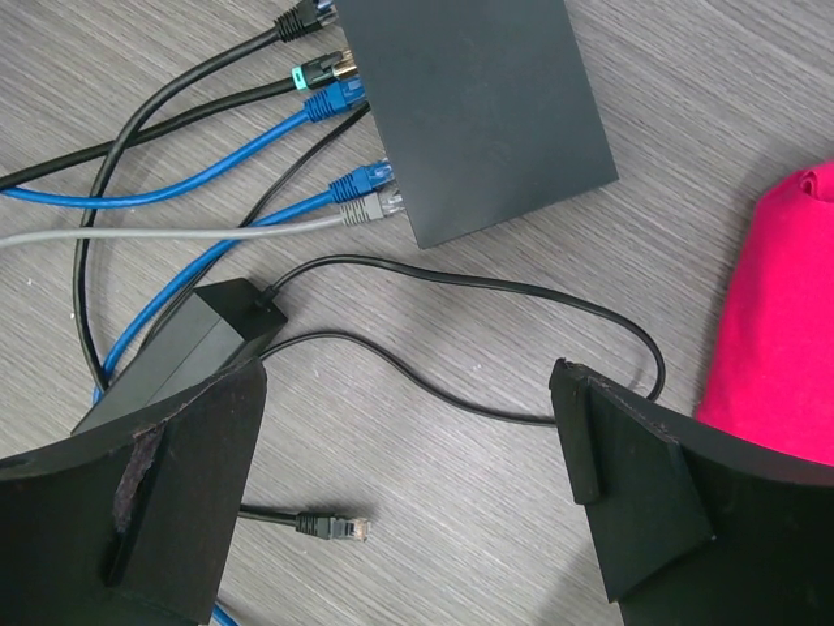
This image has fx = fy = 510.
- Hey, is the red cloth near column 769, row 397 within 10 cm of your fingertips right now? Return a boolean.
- False
